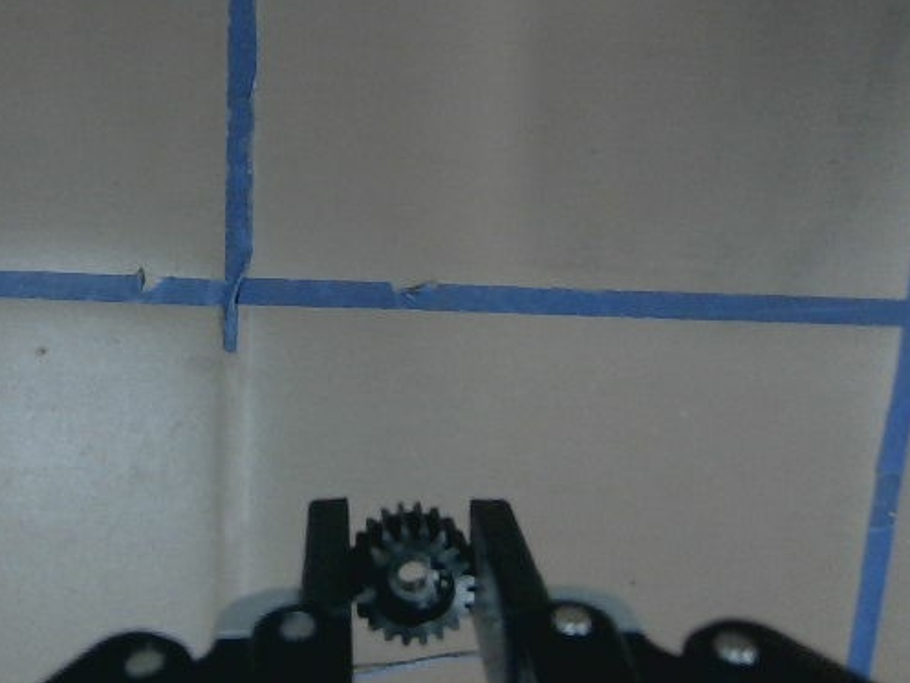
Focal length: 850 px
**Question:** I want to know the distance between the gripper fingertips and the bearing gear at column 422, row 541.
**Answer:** 0.019 meters

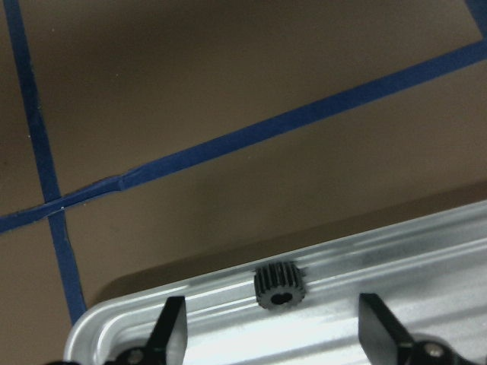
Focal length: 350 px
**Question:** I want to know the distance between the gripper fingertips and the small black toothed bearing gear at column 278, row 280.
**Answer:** 0.019 meters

